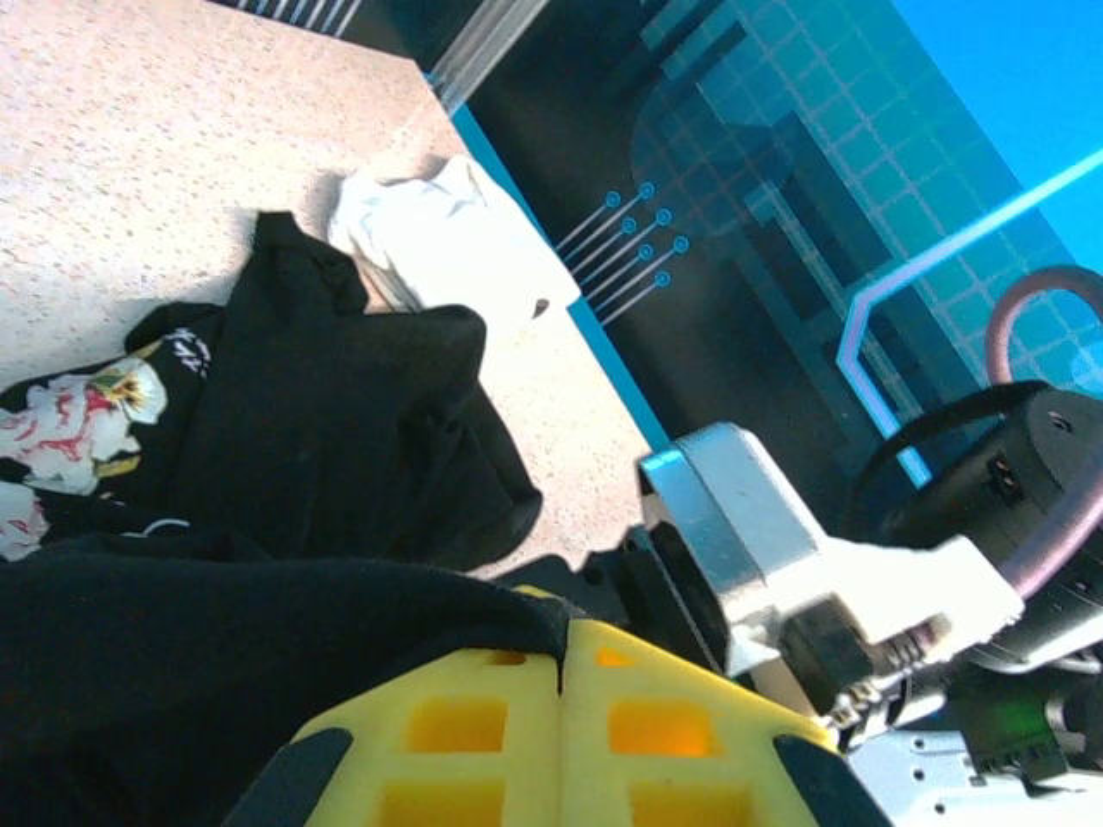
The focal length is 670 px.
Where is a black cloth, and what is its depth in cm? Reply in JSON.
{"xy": [285, 417], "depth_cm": 39.1}
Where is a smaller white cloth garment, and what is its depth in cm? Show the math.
Position in the image: (445, 240)
Opposite edges: (387, 184), (520, 326)
Apparent size = √((520 - 387)² + (326 - 184)²) = 195 px
Physical size ≈ 16.9 cm
Distance = focal length × physical size / apparent size = 670 × 16.9 / 195 = 58.1 cm
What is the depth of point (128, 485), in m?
0.317
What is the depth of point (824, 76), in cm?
62.3
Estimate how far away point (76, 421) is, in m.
0.300
